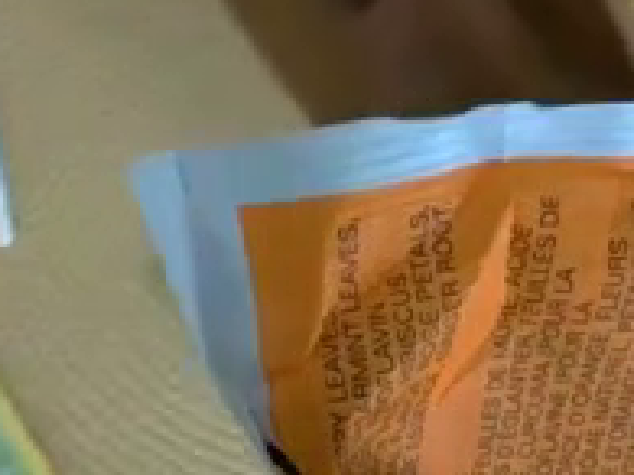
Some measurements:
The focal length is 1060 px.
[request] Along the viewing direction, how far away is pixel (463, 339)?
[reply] 103 mm
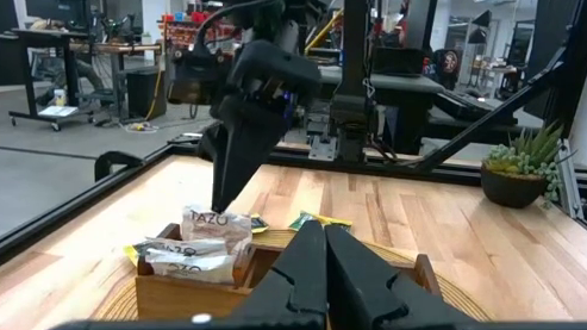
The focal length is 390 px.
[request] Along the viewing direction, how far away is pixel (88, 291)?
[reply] 406 mm
